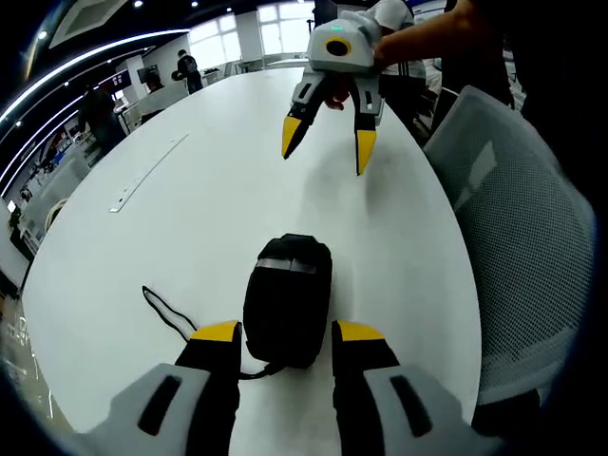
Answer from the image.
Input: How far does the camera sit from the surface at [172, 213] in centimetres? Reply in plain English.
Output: It's 25.5 cm away.
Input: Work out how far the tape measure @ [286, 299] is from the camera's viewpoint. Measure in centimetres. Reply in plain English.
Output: Around 9.4 cm.
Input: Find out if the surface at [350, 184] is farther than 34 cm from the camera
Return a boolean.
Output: false
